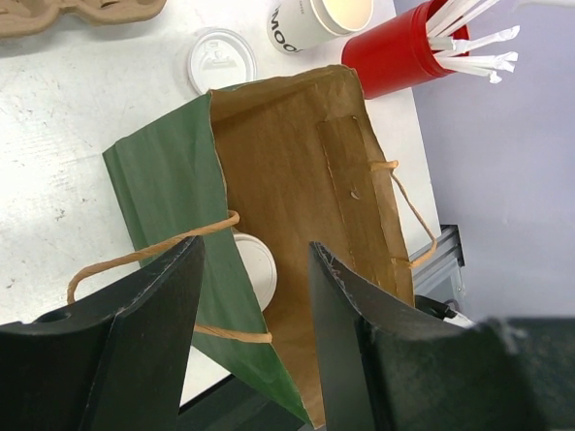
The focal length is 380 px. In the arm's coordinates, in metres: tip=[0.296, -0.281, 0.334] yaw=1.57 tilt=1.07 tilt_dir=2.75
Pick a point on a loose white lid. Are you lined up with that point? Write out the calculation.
Loose white lid: at (220, 60)
Going straight down, the gripper lands at: (96, 231)
Offset right in the picture ~ 0.135 m
Offset up in the picture ~ 0.218 m
Picture right, in the arm's axes = (cos(yaw), sin(yaw)) = (cos(1.57), sin(1.57)) = (0.001, 1.000)
Picture up, in the arm's axes = (-sin(yaw), cos(yaw)) = (-1.000, 0.001)
Move = offset right * picture right + offset up * picture up = 0.135 * (0.001, 1.000) + 0.218 * (-1.000, 0.001) = (-0.218, 0.135) m
Goal = tip + move = (0.296, -0.281) + (-0.218, 0.135) = (0.078, -0.146) m
Distance to move = sqrt((-0.218)**2 + 0.135**2) = 0.256 m
Lined up (within 0.02 m)? 0.256 >= 0.02, so no
